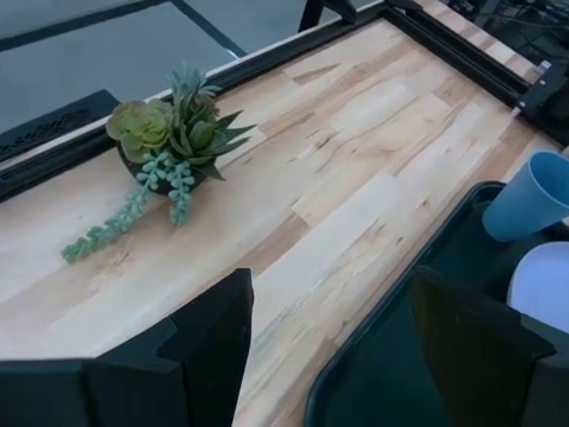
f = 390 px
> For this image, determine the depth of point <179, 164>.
About 0.373 meters.
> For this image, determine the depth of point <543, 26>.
About 2.252 meters.
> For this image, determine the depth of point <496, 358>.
About 0.066 meters.
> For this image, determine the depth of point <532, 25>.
About 2.230 meters.
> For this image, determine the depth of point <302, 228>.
About 0.446 meters.
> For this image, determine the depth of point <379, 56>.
About 0.672 meters.
